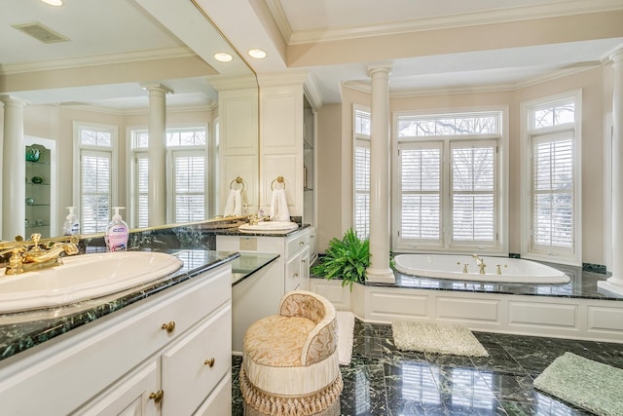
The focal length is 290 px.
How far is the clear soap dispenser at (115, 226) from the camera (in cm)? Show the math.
Edge pixels: (116, 206), (116, 251)
Actual size ~ 21.0 cm
Apparent size = 251 - 206 = 45 px
Depth = focal length * actual size / apparent size = 290 * 21.0 / 45 = 135.3 cm
